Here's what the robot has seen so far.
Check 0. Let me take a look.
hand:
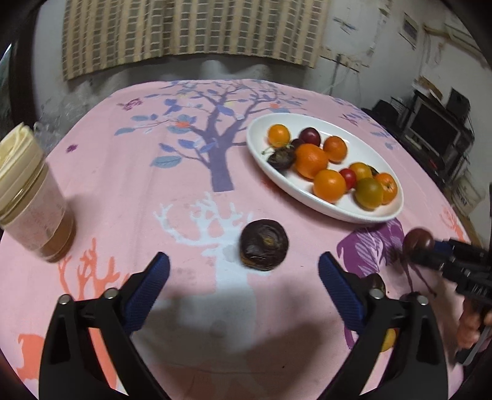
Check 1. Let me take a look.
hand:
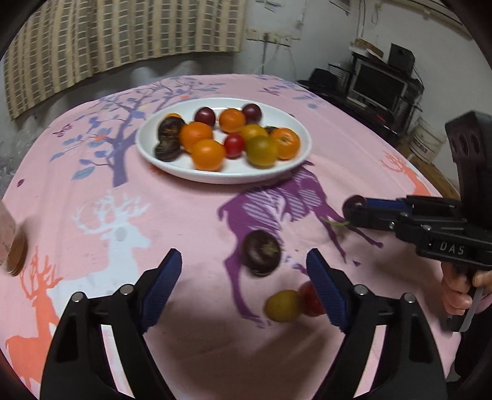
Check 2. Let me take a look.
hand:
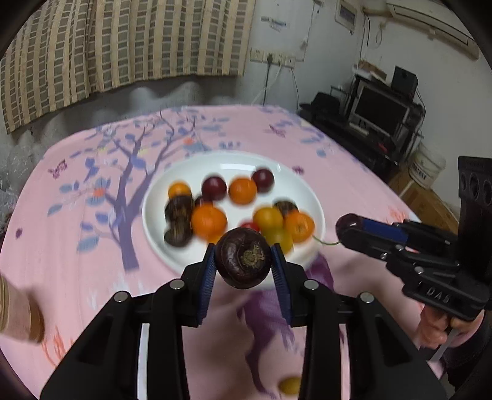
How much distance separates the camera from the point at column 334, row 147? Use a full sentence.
The distance from the camera to the point at column 334, row 147 is 480 mm.
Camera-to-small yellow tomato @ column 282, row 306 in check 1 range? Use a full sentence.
The camera depth at the small yellow tomato @ column 282, row 306 in check 1 is 116 mm.
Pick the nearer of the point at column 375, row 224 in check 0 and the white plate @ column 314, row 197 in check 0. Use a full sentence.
Between the point at column 375, row 224 in check 0 and the white plate @ column 314, row 197 in check 0, the lens is nearest to the white plate @ column 314, row 197 in check 0.
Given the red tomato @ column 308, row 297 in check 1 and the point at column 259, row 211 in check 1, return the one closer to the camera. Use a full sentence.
Measured from the camera, the closer of the red tomato @ column 308, row 297 in check 1 and the point at column 259, row 211 in check 1 is the red tomato @ column 308, row 297 in check 1.
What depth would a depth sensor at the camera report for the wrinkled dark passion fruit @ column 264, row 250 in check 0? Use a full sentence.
The wrinkled dark passion fruit @ column 264, row 250 in check 0 sits 145 mm from the camera.
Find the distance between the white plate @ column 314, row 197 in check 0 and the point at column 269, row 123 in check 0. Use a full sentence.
Going straight from the white plate @ column 314, row 197 in check 0 to the point at column 269, row 123 in check 0 covers 185 mm.
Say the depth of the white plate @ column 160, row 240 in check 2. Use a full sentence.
The z-distance from the camera to the white plate @ column 160, row 240 in check 2 is 206 mm.
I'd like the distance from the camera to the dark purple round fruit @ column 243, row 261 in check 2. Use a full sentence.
The z-distance from the camera to the dark purple round fruit @ column 243, row 261 in check 2 is 101 mm.
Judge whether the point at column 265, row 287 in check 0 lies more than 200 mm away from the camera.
no
